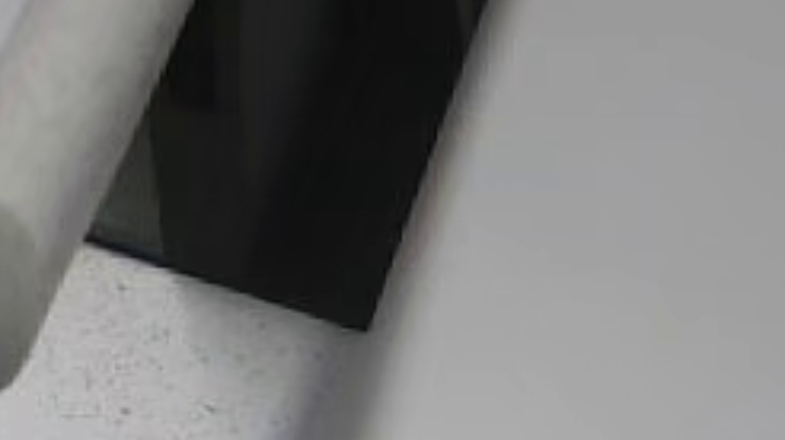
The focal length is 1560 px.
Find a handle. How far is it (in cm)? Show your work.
Pixel: (30, 164)
Endpoints: (24, 13), (159, 78)
Span in pixels = √((159 - 24)² + (78 - 13)²) = 150 px
Actual span ≈ 2.0 cm
Distance from the camera = focal length · actual span / span in pixels = 1560 · 2.0 / 150 = 20.8 cm
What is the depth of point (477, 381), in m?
0.348
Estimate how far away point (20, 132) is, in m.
0.199
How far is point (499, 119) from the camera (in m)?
0.368
